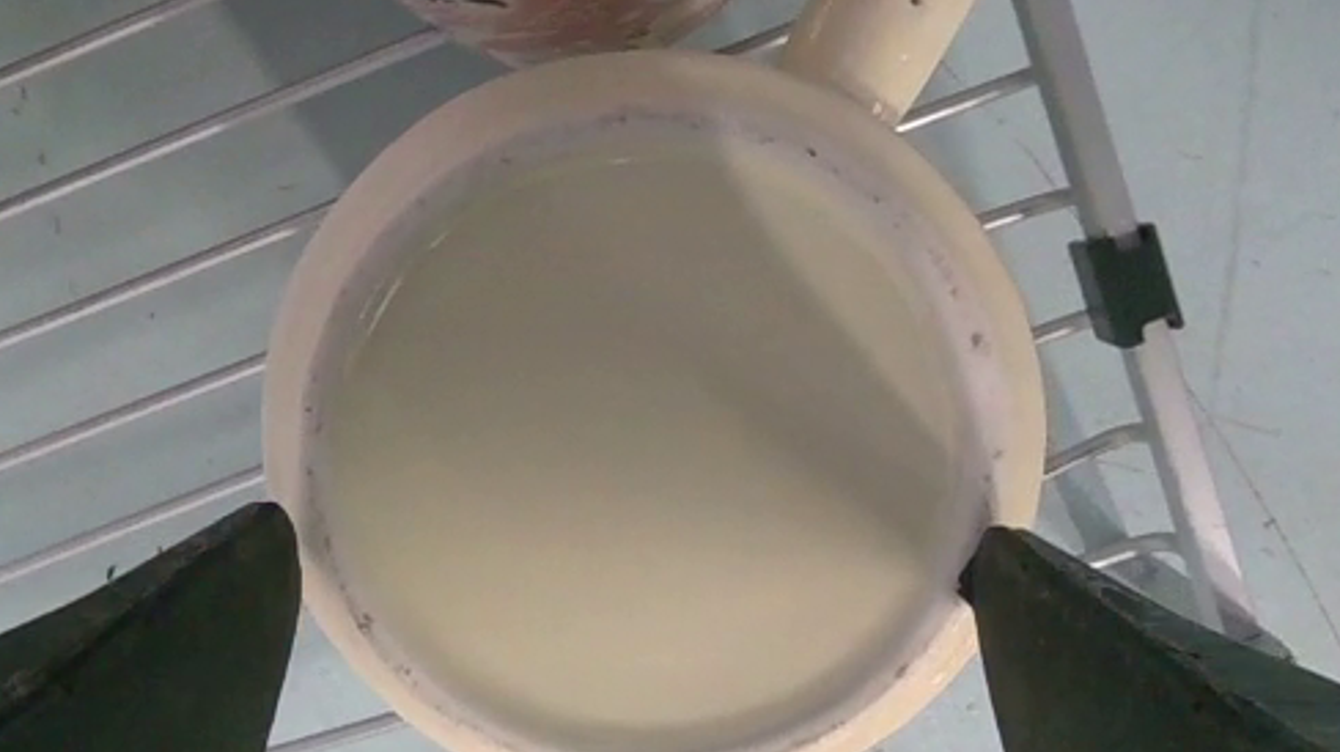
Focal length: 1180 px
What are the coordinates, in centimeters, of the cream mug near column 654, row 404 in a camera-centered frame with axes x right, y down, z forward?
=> (0.2, -0.1, 15.0)
